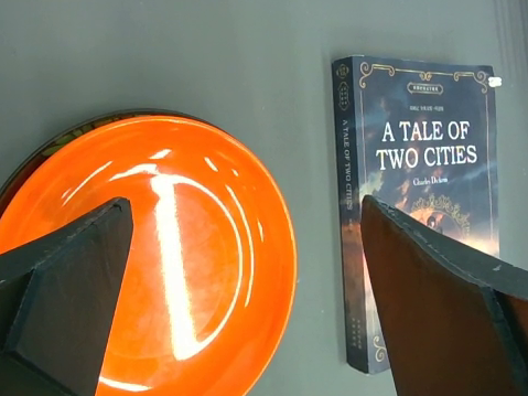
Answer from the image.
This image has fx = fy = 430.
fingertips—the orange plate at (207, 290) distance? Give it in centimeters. 10.3 centimeters
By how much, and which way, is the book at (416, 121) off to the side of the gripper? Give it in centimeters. right: 12.3 centimeters
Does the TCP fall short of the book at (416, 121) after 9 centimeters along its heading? yes
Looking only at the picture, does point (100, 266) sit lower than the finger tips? yes
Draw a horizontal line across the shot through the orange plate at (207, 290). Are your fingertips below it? no
